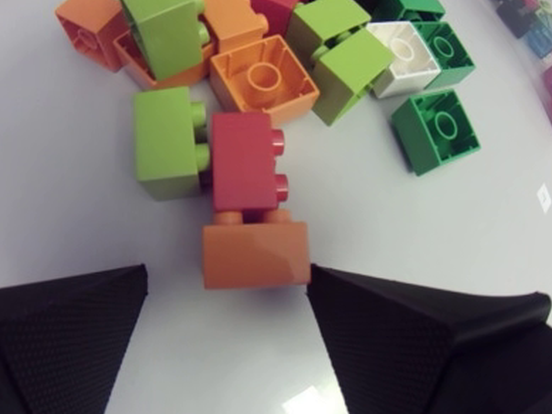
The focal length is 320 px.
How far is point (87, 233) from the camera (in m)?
0.122
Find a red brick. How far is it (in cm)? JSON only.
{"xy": [244, 162], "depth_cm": 9.9}
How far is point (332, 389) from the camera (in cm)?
11.1
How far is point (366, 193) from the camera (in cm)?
13.1
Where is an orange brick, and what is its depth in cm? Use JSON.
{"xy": [257, 251], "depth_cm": 9.3}
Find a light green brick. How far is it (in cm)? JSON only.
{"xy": [166, 142], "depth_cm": 9.9}
